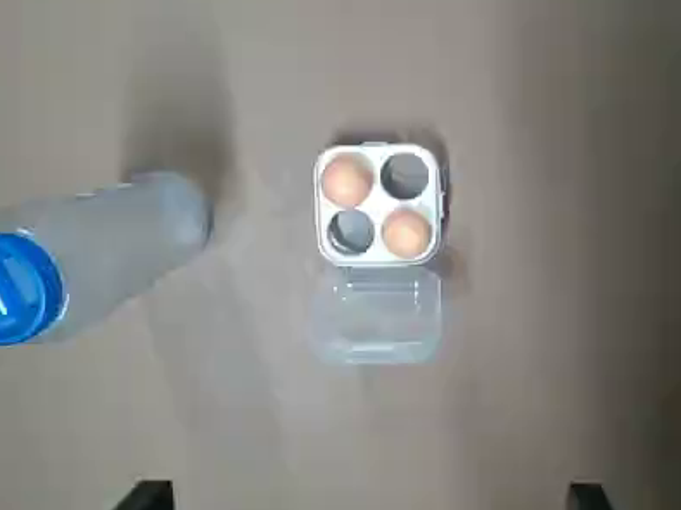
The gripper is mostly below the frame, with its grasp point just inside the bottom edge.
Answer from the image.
TCP to the egg carton at (379, 206) along tool axis - 422mm
the egg carton at (379, 206) height off gripper centerline, wrist view - up: 56mm
